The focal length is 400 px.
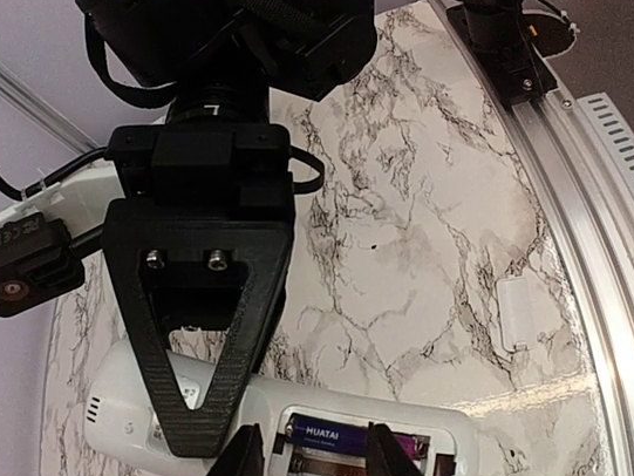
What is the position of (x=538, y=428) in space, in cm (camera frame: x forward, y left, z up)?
(24.0, -16.5, -14.1)

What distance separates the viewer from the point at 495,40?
1.218 feet

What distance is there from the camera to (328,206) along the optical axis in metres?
0.411

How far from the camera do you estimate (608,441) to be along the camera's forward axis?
0.210m

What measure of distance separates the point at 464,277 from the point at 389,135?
0.598 ft

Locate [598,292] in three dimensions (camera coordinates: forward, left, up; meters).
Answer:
(0.261, -0.225, -0.044)

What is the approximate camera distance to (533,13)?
405 mm

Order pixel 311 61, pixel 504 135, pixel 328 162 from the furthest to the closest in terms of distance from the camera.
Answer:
1. pixel 328 162
2. pixel 504 135
3. pixel 311 61

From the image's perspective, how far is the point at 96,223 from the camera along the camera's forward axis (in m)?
0.151

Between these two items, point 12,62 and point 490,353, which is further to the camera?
point 12,62

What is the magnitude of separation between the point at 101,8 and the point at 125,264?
0.109 metres

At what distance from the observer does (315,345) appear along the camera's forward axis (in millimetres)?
350

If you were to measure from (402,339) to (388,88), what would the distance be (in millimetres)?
297

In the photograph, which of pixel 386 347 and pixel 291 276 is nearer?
pixel 386 347

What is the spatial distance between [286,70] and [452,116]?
0.254m

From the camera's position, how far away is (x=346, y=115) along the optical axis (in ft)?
1.512

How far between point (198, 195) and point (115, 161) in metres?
0.034

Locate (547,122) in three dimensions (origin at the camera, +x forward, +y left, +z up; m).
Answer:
(0.341, -0.232, 0.115)

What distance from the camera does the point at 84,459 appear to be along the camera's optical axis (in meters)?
0.404

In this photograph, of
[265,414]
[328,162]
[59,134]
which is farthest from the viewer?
[59,134]

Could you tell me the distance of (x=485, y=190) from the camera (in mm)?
343

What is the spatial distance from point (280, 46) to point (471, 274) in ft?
0.774

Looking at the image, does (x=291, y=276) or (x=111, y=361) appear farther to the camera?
(x=291, y=276)
